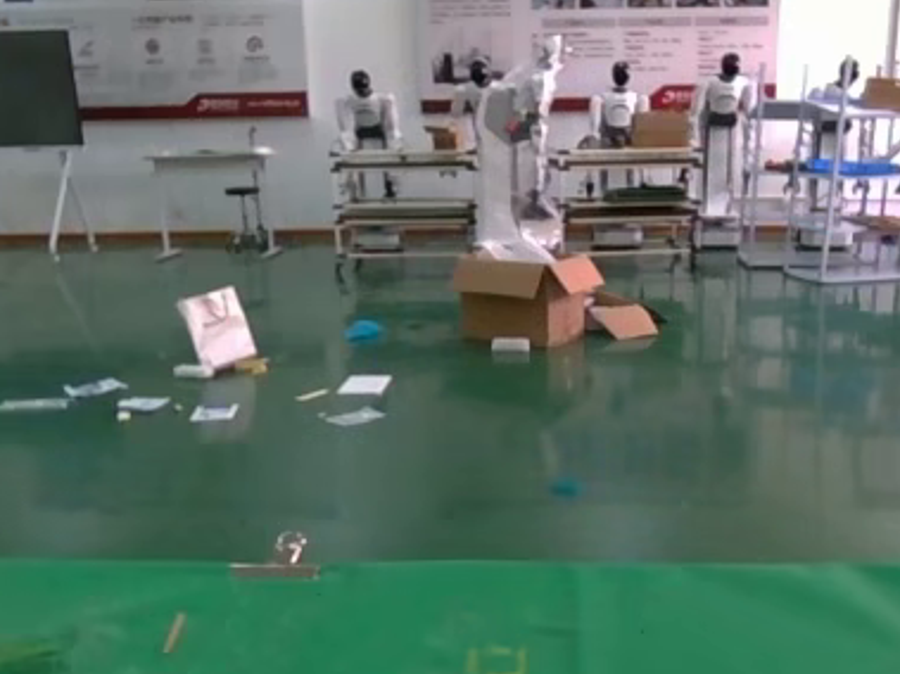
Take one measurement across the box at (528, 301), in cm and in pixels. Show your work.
Real span ≈ 59.4 cm
Edges: (461, 300), (584, 303)
Span in pixels = √((584 − 461)² + (303 − 300)²) = 123 px
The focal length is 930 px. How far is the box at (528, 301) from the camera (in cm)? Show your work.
Distance = focal length × real span / span in pixels = 930 × 59.4 / 123 = 449.1 cm
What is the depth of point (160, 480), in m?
2.994
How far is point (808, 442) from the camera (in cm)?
338.7
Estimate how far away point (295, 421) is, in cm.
356.2
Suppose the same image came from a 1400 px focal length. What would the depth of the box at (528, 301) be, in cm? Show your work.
Distance = focal length × real span / span in pixels = 1400 × 59.4 / 123 = 676.1 cm
